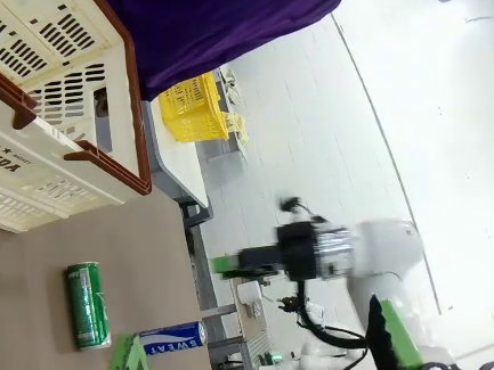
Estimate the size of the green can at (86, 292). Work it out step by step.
Real size: about 12.9 cm
Endpoints: (82, 262), (94, 347)
Apparent size = sqrt((94 - 82)^2 + (347 - 262)^2) = 86 px
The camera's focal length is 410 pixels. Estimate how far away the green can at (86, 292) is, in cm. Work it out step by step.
Distance = focal length * real size / apparent size = 410 * 12.9 / 86 = 61.5 cm
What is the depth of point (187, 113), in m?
1.416
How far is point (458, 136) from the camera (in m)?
3.951
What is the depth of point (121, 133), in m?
0.506
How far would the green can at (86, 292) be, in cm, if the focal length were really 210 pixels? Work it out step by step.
Distance = focal length * real size / apparent size = 210 * 12.9 / 86 = 31.5 cm
